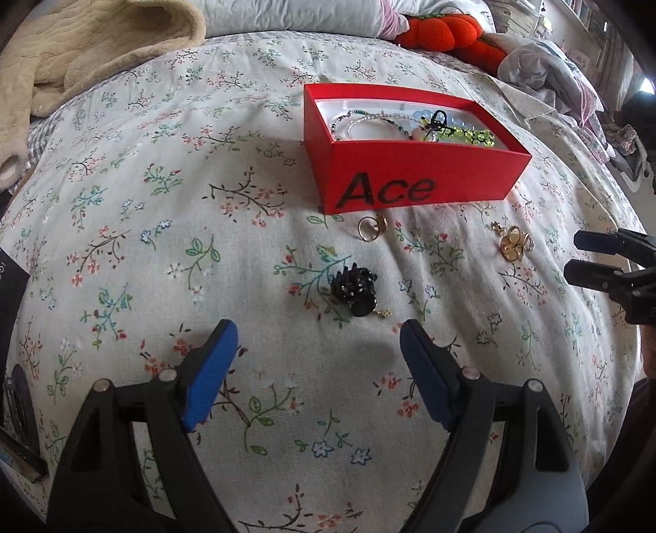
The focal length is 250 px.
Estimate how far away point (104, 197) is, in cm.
15.4
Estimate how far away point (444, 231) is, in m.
0.159
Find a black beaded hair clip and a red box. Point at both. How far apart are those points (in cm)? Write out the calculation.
Black beaded hair clip: at (355, 293), depth ≈ 12.4 cm
Red box: at (410, 181), depth ≈ 15.0 cm
Gap in the image plane ≈ 7.9 cm
Depth gap = 15.0 - 12.4 = 2.6 cm
Straight-line distance = √(gap in the image plane² + depth gap²) = √(7.9² + 2.6²) = 8.3 cm
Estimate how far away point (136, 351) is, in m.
0.101
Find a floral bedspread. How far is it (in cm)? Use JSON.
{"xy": [172, 230], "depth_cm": 14.0}
